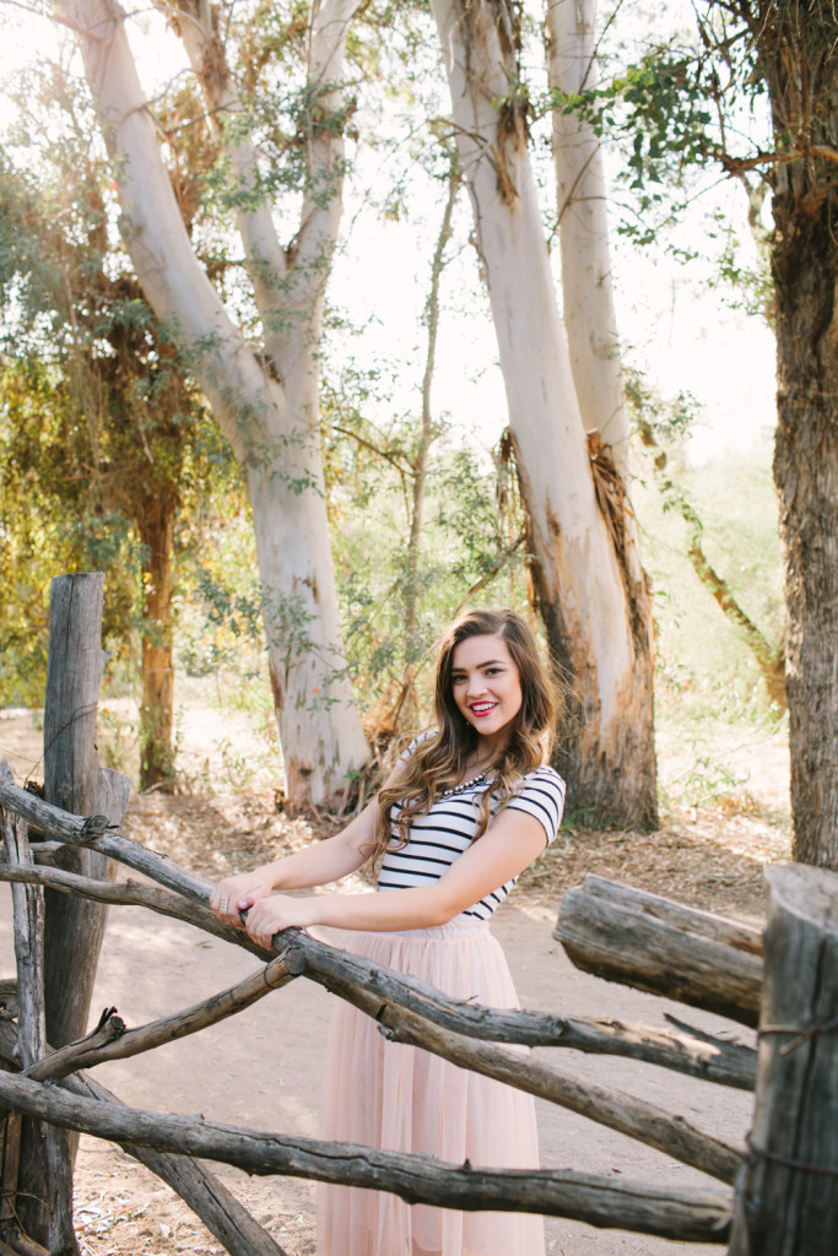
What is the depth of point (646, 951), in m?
1.337
